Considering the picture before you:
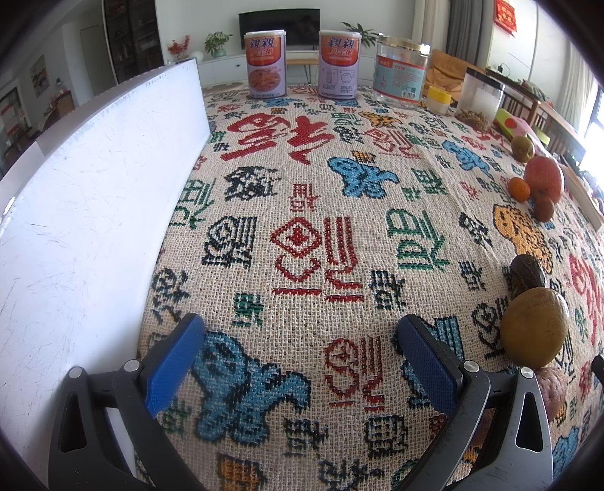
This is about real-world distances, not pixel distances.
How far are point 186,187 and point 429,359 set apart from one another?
20.5 centimetres

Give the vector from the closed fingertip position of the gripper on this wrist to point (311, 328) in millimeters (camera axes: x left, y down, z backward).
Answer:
(-6, 4, 20)

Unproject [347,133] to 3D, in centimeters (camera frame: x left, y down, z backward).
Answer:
(-5.3, -12.9, -23.2)

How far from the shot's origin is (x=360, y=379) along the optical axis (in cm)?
9.4

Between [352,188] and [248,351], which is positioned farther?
[352,188]

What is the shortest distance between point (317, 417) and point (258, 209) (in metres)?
0.133

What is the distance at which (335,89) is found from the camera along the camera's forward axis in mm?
294

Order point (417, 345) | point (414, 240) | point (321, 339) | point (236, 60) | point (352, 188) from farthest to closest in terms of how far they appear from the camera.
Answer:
point (236, 60) → point (352, 188) → point (414, 240) → point (321, 339) → point (417, 345)

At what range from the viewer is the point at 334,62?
0.846ft

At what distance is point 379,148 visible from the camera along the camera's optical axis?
213 millimetres

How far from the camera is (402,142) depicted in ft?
0.738

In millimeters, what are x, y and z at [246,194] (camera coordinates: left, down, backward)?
(39, -42, -169)

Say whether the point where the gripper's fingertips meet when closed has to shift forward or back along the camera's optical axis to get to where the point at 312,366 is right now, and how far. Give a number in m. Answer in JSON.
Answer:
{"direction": "back", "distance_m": 0.032}

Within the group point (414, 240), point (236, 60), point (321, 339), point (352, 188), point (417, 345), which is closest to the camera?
point (417, 345)

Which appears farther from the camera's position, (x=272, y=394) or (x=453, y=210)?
(x=453, y=210)

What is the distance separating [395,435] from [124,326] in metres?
0.144

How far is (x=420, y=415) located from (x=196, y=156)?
26.4 centimetres

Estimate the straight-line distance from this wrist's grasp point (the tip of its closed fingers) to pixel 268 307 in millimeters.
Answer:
21

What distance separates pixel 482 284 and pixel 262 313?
0.469 ft

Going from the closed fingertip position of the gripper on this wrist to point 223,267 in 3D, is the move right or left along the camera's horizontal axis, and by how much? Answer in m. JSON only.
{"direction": "left", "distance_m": 0.044}

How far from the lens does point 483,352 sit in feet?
0.309

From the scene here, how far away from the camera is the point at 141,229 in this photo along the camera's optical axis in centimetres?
11.6

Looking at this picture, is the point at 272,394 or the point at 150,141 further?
the point at 150,141

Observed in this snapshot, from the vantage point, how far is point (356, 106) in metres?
0.293

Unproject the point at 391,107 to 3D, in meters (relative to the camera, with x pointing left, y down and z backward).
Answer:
(-0.149, -0.230, -0.304)

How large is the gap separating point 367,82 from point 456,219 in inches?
106.92

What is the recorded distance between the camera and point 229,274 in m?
0.129
